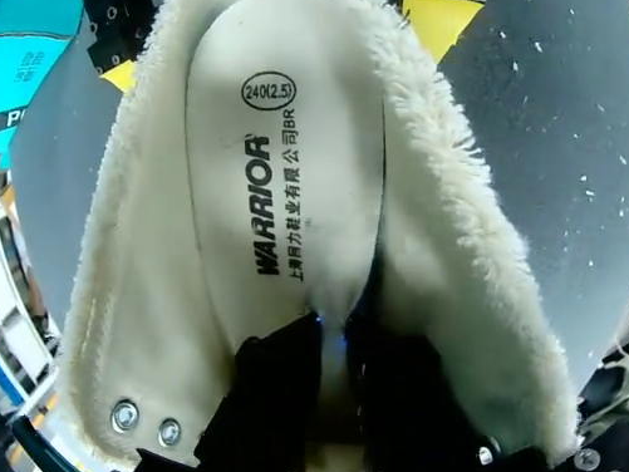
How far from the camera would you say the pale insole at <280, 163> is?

8.7 cm

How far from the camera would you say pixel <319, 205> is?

9.2 cm

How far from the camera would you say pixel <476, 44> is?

6.7 cm

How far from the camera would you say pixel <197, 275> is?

10.6 cm

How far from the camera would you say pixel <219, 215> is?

9.8 cm

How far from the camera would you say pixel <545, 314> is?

10.0 cm

